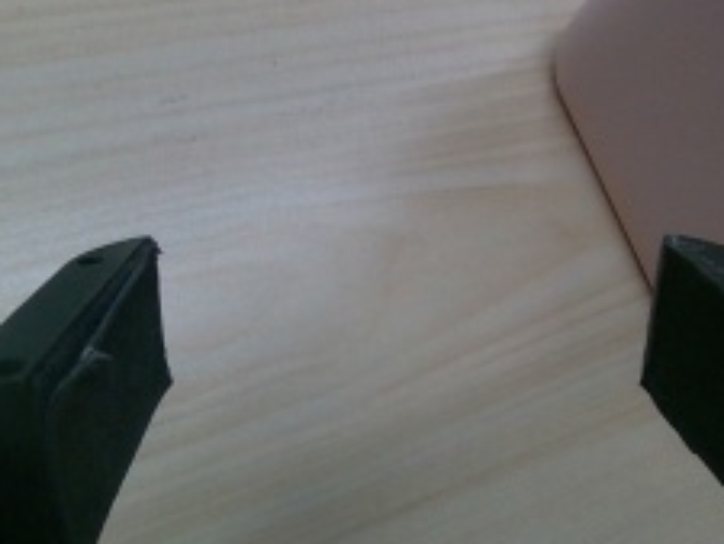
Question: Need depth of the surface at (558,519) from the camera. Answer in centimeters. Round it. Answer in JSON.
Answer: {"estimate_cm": 18}

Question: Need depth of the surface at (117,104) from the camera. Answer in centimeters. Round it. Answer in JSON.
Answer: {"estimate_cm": 16}

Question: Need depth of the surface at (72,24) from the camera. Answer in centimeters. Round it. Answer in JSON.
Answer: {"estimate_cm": 16}

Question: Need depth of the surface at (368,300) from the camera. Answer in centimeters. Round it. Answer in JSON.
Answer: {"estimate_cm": 17}

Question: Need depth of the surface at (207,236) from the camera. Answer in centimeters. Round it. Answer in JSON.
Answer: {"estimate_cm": 17}

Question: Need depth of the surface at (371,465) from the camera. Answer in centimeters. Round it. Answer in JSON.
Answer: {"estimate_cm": 17}

